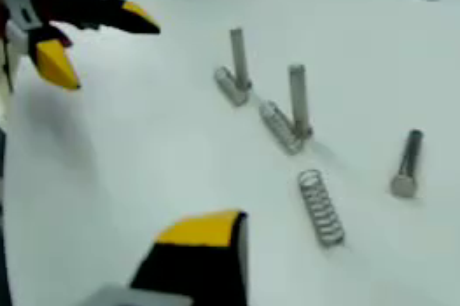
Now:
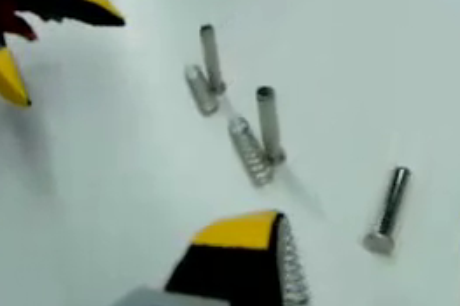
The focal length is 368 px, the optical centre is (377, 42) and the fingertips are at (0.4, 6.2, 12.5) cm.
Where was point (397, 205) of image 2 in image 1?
[416, 156]
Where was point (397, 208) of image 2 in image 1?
[416, 158]
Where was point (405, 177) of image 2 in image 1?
[420, 138]
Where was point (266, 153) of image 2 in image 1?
[296, 128]
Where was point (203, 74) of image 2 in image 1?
[232, 73]
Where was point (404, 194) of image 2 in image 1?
[421, 150]
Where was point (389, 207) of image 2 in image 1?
[408, 157]
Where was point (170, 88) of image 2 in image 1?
[200, 88]
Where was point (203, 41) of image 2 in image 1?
[233, 43]
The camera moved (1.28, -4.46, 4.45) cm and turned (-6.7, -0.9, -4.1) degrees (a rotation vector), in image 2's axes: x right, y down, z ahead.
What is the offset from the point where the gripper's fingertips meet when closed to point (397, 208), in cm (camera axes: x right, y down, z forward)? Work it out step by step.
Match in image 1: (416, 158)
Lens distortion: too large to triangulate
Depth ≈ 19.6 cm
Right of the camera ≈ 1.2 cm
Down from the camera ≈ 9.6 cm
Offset = (right, down, depth) - fingertips = (1.2, 9.6, 19.6) - (0.4, 6.2, 12.5) = (0.8, 3.4, 7.1) cm
Between the fingers? no
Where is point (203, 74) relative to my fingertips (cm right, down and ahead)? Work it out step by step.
Match in image 1: (232, 73)
Lens distortion: large, but it has little effect on this depth
Without the rotation = (232, 73) rotated by (6.7, 0.9, 4.1) degrees = (239, 20)
Disparity in y = 20 - 74 = -54 px
Pixels from centre = 20 - 42 = -22 px
Depth = (focal length × move down - pixels from centre × move ahead) / disparity = (368 × (-4.46) - (-22) × 4.45) / (-54) = (-1641.28 - (-97.9)) / (-54) = -1543.38 / (-54) = 28.6 cm
Right of the camera ≈ -14.7 cm
Down from the camera ≈ 2.7 cm
Offset = (right, down, depth) - fingertips = (-14.7, 2.7, 28.6) - (0.4, 6.2, 12.5) = (-15.1, -3.5, 16.1) cm
Between the fingers? no
